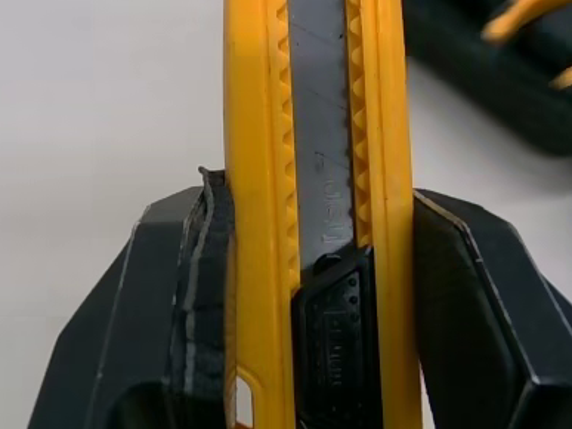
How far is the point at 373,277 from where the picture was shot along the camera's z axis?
89 millimetres

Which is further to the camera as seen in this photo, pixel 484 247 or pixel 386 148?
pixel 386 148

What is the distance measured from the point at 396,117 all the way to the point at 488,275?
0.120ft

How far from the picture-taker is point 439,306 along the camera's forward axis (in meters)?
0.078

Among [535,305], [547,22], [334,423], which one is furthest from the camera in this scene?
[547,22]

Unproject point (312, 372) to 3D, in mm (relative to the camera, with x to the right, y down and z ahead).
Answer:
(4, 25, 89)

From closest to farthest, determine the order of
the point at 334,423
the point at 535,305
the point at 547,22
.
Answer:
the point at 535,305 < the point at 334,423 < the point at 547,22

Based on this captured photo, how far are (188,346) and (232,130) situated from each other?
44 millimetres

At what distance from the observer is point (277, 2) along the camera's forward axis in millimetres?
98

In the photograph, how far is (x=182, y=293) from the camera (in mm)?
64

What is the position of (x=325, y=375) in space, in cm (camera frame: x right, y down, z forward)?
(0.6, 2.5, 8.9)

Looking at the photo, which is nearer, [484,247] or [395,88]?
[484,247]

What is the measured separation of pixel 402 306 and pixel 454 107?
0.193 metres

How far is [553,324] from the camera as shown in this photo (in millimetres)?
62

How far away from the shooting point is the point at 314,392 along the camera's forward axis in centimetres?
8.9

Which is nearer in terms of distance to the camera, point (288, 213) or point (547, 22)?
point (288, 213)

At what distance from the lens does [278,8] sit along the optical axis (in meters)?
0.098

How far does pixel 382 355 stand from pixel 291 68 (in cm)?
4.9

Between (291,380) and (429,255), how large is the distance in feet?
0.095

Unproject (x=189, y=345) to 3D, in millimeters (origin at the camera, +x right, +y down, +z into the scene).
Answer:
(-10, 14, 60)

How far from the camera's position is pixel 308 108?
0.096 metres

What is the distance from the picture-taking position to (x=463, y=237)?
0.237 ft
